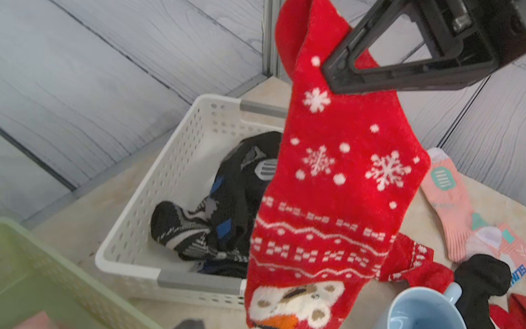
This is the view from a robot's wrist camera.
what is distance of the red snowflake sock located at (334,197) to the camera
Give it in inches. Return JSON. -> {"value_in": 7.8}
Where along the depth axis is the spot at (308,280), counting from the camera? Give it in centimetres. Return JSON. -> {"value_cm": 23.5}
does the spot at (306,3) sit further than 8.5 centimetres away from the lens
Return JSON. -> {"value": true}
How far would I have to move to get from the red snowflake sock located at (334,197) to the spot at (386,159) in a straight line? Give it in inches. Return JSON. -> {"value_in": 1.5}
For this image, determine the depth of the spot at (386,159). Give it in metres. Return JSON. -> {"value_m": 0.181}
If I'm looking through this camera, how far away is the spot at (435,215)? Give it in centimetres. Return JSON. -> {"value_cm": 52.4}
